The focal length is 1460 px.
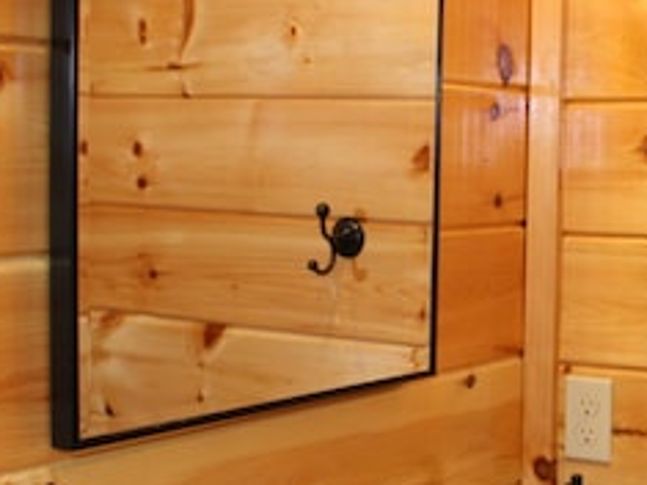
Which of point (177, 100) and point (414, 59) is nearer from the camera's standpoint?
point (177, 100)

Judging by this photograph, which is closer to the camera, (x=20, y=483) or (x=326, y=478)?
(x=20, y=483)

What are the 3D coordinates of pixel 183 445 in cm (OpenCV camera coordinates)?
(-14, 20, 147)

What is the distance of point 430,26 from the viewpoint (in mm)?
1806

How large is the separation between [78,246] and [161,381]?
0.18 m

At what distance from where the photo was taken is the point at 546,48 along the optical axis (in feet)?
6.49

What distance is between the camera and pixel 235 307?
152 cm

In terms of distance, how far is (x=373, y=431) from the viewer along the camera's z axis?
68.5 inches

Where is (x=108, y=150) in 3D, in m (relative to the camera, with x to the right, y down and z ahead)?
(-0.19, -0.08, 1.36)

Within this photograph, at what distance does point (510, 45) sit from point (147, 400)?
812 mm

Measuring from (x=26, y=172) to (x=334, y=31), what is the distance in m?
0.49

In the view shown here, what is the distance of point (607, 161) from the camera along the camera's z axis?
1949 millimetres

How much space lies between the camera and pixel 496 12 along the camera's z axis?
194cm

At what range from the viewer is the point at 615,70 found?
1.94 m

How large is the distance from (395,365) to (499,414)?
0.27 meters

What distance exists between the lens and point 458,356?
189cm

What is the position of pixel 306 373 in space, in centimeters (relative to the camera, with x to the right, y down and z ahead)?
(-2, 14, 163)

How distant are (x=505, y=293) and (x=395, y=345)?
0.87ft

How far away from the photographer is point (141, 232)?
1400 mm

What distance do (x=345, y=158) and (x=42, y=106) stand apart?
459 mm
